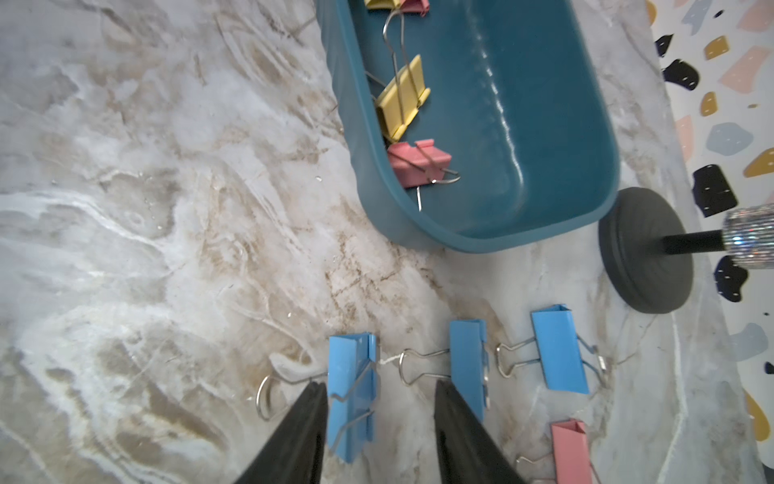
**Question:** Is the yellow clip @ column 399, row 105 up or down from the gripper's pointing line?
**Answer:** Up.

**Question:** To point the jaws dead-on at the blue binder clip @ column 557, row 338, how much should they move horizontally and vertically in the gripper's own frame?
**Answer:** 4.8 in to the right and 2.1 in down.

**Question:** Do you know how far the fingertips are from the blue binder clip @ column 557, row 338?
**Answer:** 6.1 in.

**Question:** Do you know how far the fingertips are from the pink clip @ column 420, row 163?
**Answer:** 4.8 in.

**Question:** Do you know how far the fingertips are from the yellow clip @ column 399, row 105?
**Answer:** 6.2 in.

